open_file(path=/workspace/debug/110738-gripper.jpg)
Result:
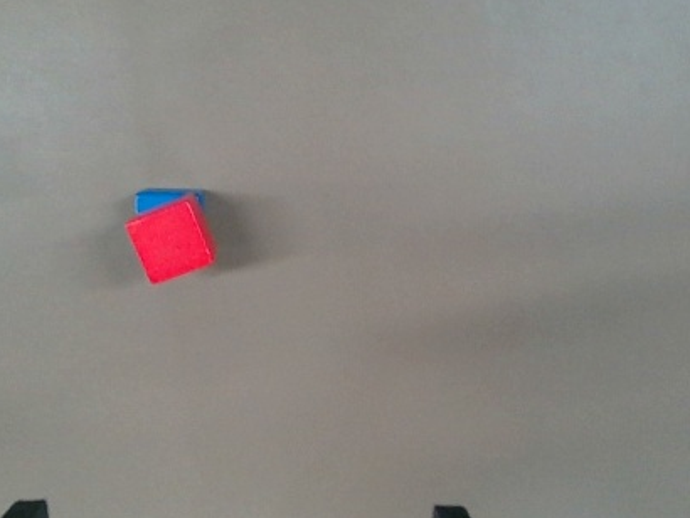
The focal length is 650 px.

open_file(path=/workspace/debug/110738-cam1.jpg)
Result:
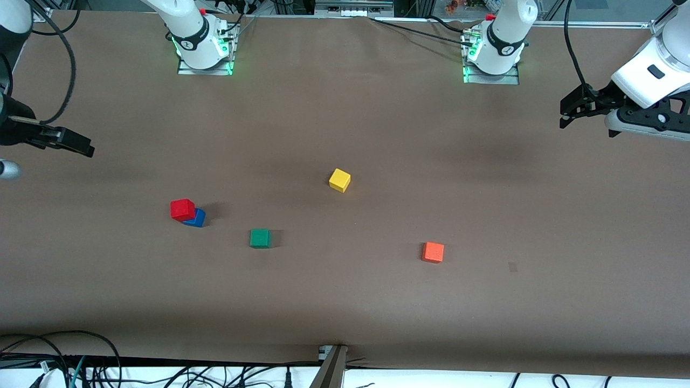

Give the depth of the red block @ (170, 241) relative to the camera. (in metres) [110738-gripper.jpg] 0.458 meters
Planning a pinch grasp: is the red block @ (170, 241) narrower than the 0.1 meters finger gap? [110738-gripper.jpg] yes
